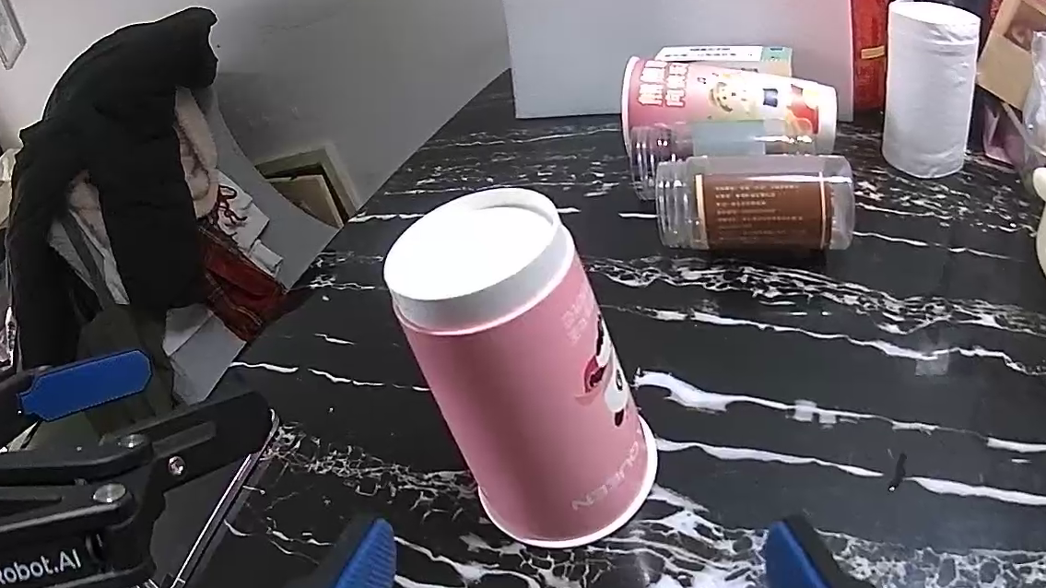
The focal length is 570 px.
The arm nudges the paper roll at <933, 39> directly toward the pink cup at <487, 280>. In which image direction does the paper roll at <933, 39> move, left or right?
left
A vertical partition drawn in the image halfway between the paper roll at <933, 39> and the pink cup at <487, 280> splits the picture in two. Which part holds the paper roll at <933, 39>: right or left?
right
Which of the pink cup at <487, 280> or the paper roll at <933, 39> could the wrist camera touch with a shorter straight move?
the pink cup
